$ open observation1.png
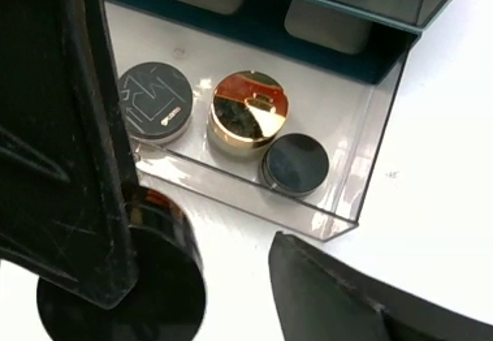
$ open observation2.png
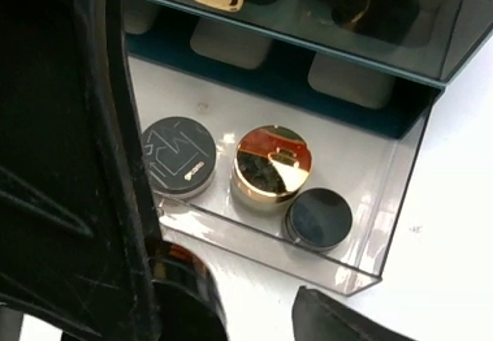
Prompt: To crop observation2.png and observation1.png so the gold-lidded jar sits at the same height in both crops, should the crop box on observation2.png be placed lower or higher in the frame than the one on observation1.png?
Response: Lower.

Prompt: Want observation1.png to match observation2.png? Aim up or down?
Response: Up.

